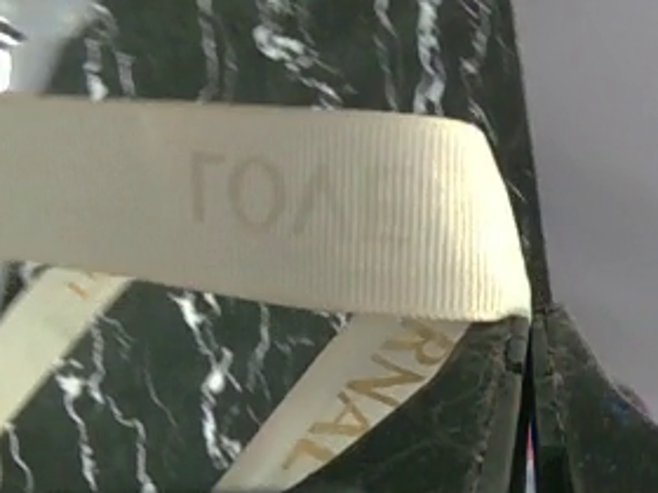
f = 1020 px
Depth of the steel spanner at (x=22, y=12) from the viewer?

38.3 centimetres

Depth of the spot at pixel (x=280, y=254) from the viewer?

14.2 centimetres

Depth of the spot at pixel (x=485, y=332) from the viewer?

12.4 centimetres

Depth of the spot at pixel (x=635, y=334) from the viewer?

76.0 centimetres

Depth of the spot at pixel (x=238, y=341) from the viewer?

50.7 centimetres

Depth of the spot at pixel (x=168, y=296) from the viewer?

46.8 centimetres

